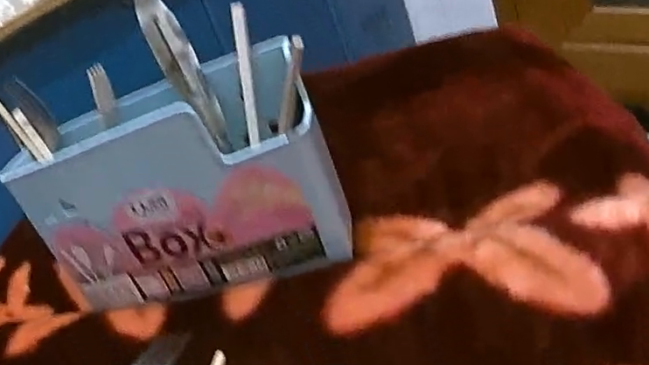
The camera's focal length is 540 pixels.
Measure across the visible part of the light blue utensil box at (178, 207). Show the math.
Physical size ≈ 13.5 cm
Edges: (137, 91), (209, 292)
Size in the image = √((209 - 137)² + (292 - 91)²) = 214 px
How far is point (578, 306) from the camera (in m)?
0.206
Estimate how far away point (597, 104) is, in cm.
31.3
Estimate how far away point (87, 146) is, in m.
0.276
